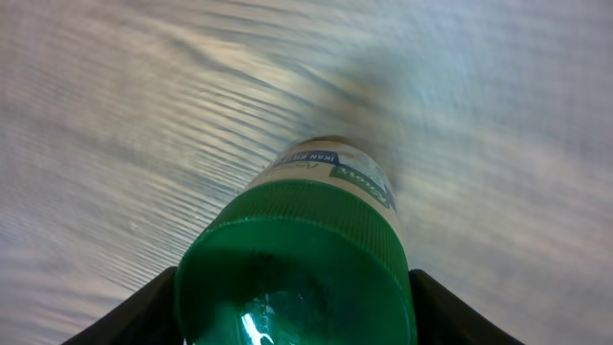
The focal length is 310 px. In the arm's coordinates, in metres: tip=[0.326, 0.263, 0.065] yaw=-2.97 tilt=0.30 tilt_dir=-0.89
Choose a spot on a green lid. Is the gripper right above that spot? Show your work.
Green lid: pixel (292, 273)
Spot straight below the gripper: (303, 285)
Offset right in the image ≈ 0.002 m
Offset up in the image ≈ 0.017 m
Image right, in the arm's axes = (cos(yaw), sin(yaw)) = (cos(-2.97), sin(-2.97)) = (-0.985, -0.171)
Image up, in the arm's axes = (-sin(yaw), cos(yaw)) = (0.171, -0.985)
Move = offset right × image right + offset up × image up = 0.002 × (-0.985, -0.171) + 0.017 × (0.171, -0.985) = (0.001, -0.017) m
New position = tip + move = (0.326, 0.263) + (0.001, -0.017) = (0.327, 0.246) m
Distance to move = √(0.001² + (-0.017)²) = 0.017 m
Lined up (within 0.02 m)? 0.017 < 0.02, so yes
